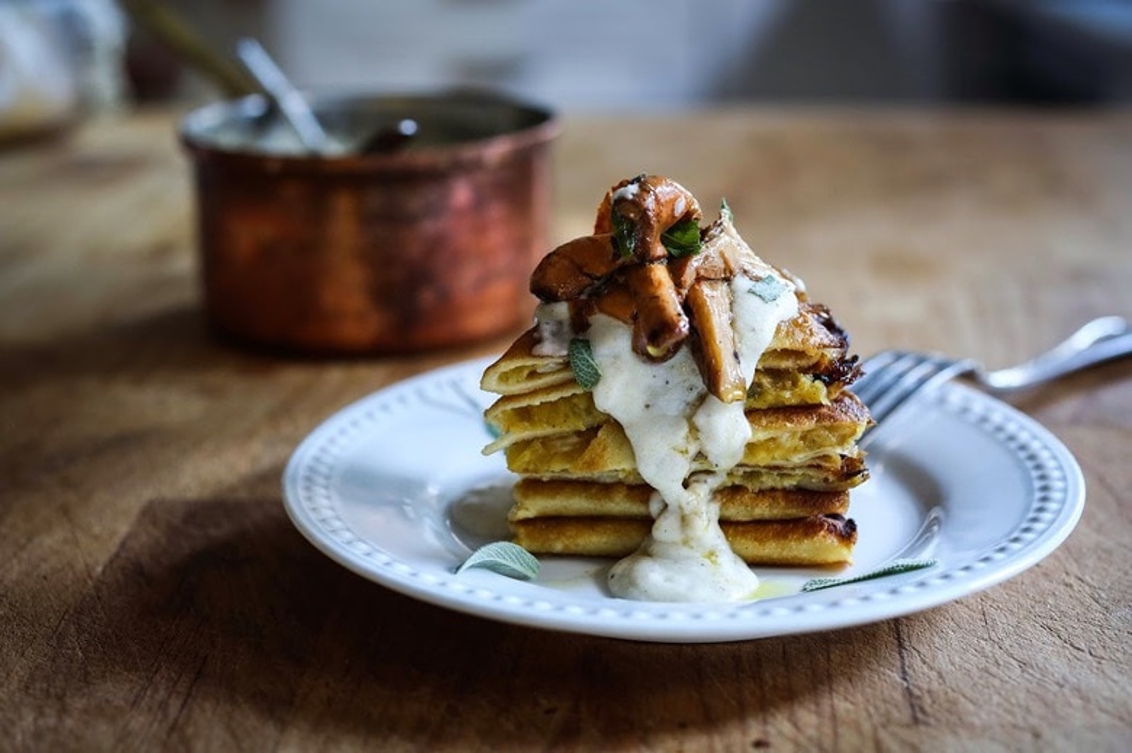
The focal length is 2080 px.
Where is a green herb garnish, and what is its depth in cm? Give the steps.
Location: (870, 575)
Edges: (803, 588), (935, 560)
Size in pixels = sqrt((935 - 803)^2 + (588 - 560)^2) = 135 px
Real size: about 3.6 cm
Depth = focal length * real size / size in pixels = 2080 * 3.6 / 135 = 55.5 cm
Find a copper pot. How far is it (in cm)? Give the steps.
Location: (370, 222)
Edges: (199, 234), (547, 208)
Size in pixels = sqrt((547 - 199)^2 + (234 - 208)^2) = 349 px
Real size: about 13.3 cm
Depth = focal length * real size / size in pixels = 2080 * 13.3 / 349 = 79.3 cm
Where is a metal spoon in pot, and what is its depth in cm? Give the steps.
Location: (283, 95)
Edges: (241, 39), (325, 153)
Size in pixels = sqrt((325 - 241)^2 + (153 - 39)^2) = 142 px
Real size: about 5.7 cm
Depth = focal length * real size / size in pixels = 2080 * 5.7 / 142 = 83.5 cm
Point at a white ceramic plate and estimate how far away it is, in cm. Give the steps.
Location: (457, 505)
Edges: (289, 511), (1079, 517)
Size in pixels = sqrt((1079 - 289)^2 + (517 - 511)^2) = 790 px
Real size: about 23.1 cm
Depth = focal length * real size / size in pixels = 2080 * 23.1 / 790 = 60.8 cm
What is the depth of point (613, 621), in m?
0.52
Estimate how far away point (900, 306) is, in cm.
86.9
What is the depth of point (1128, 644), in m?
0.56
